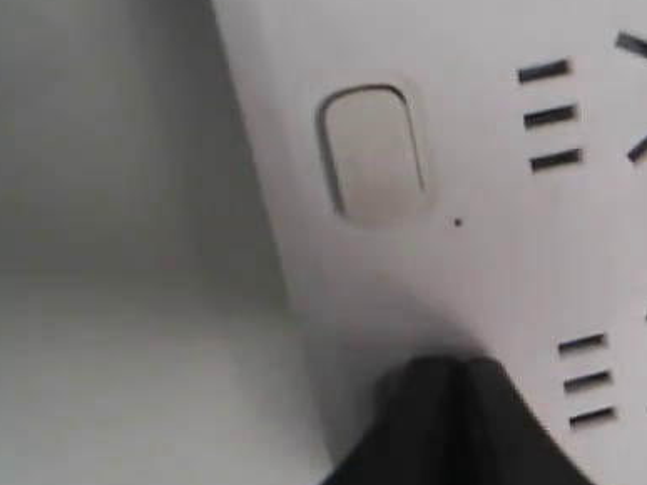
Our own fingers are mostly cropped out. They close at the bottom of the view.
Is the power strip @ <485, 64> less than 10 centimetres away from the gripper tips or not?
yes

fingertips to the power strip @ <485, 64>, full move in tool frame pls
0.4 centimetres to the right, 5.7 centimetres up, 0.6 centimetres forward

